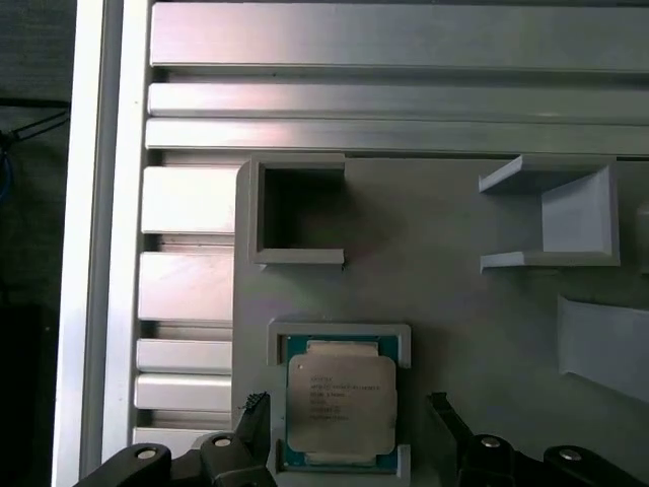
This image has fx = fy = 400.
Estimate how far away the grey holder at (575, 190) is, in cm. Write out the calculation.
True span ≈ 3.8 cm
Edge pixels: (546, 155), (550, 266)
Apparent span = √((550 - 546)² + (266 - 155)²) = 111 px
Depth = focal length × true span / apparent span = 400 × 3.8 / 111 = 13.7 cm
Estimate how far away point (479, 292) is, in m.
0.174
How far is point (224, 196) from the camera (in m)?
0.186
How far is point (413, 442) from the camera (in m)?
0.165
